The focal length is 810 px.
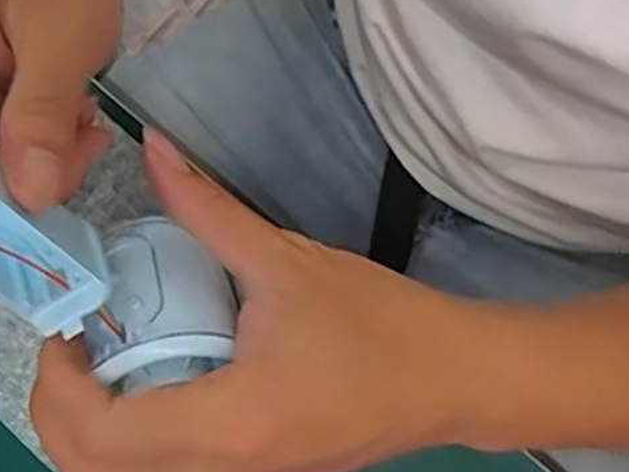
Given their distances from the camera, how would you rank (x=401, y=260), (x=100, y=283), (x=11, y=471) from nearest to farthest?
(x=100, y=283) < (x=11, y=471) < (x=401, y=260)

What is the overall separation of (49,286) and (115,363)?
0.100 feet

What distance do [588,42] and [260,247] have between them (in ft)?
0.45

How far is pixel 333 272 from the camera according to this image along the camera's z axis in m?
0.25

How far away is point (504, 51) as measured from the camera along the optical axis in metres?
0.33

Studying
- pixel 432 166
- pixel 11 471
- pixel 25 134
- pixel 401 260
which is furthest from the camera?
pixel 401 260

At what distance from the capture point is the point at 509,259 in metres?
0.49

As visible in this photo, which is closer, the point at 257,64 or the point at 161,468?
the point at 161,468

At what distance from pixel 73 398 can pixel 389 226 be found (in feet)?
0.91

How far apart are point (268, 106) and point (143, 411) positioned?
30.8cm

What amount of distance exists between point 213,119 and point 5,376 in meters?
0.23

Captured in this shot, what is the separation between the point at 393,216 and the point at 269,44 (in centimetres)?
14.0

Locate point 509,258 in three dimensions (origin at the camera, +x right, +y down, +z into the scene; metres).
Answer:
(0.113, 0.013, 0.491)

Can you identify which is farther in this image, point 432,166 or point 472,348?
point 432,166

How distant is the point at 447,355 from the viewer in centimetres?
24.7

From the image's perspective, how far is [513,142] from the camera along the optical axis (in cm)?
37.5

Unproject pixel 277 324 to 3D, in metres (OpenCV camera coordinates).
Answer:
(-0.011, 0.026, 0.236)

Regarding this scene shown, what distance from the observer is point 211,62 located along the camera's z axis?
1.692 feet

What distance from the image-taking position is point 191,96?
50.2cm

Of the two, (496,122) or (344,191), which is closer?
(496,122)

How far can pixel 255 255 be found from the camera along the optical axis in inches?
9.74

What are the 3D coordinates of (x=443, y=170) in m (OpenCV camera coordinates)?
(0.065, -0.034, 0.428)

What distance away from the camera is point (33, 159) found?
0.671ft
